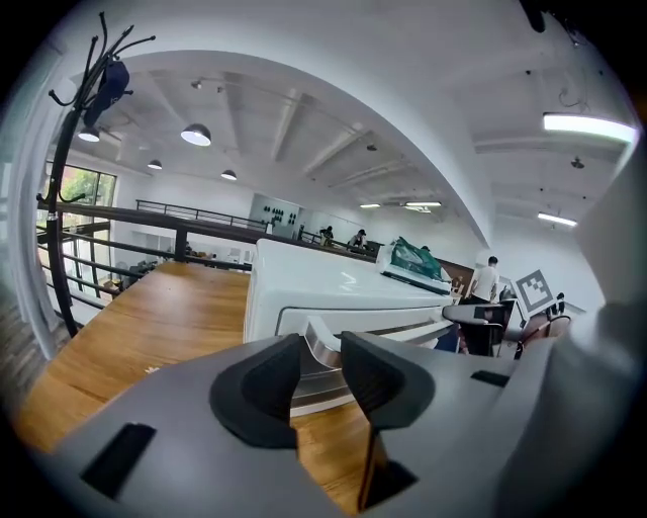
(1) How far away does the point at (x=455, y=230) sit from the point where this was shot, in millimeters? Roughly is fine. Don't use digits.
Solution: three thousand six hundred seventy-nine millimetres
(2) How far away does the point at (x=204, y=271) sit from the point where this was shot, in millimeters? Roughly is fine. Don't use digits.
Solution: six hundred sixty-nine millimetres
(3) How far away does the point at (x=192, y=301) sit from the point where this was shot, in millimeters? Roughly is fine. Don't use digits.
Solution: four hundred twenty-three millimetres
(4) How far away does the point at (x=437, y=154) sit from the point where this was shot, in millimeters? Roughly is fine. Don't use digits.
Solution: one thousand two hundred fifty millimetres
